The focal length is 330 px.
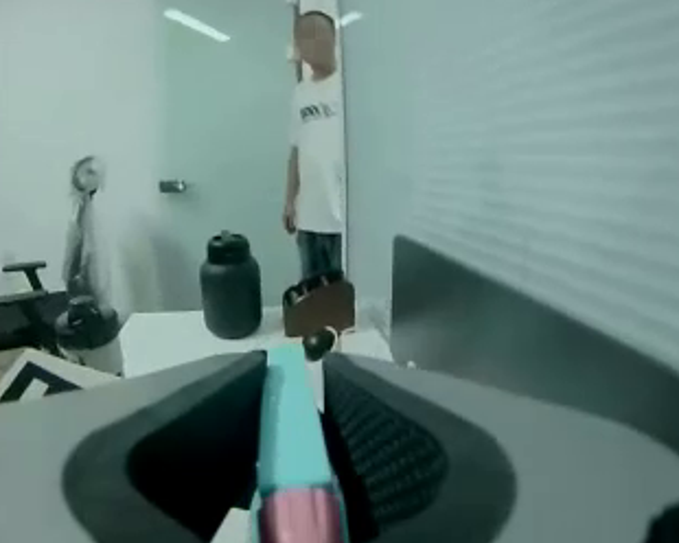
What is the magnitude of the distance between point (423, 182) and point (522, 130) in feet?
0.767

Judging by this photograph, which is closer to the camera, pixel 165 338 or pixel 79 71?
pixel 165 338

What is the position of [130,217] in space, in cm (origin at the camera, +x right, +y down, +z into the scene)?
(-126.9, -28.2, 175.1)

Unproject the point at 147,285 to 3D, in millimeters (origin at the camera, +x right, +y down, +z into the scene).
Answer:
(-1205, 134, 1915)

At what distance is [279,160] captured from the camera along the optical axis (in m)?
1.813

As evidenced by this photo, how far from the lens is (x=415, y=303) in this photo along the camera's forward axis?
1.778 feet

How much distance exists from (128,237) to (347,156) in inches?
62.54

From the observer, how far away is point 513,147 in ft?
1.164

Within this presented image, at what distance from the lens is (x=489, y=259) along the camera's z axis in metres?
0.435

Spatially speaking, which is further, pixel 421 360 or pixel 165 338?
pixel 165 338

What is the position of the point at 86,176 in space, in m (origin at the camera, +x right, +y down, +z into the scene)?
(-1.150, -0.387, 1.196)

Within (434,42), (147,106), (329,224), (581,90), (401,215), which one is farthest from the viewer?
(147,106)

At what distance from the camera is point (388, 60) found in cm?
59.1

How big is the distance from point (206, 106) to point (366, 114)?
132.2 cm

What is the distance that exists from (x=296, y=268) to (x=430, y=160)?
158.4cm

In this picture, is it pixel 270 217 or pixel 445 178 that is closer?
pixel 445 178

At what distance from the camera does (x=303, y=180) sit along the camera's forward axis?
139.4 centimetres

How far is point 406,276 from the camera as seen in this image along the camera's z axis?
0.561 metres

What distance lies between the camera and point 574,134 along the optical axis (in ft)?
0.897

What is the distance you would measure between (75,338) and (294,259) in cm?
169.7

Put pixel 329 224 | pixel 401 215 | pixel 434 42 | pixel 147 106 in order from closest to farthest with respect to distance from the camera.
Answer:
pixel 434 42 → pixel 401 215 → pixel 329 224 → pixel 147 106

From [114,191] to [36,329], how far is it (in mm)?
939

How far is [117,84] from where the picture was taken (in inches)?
57.10
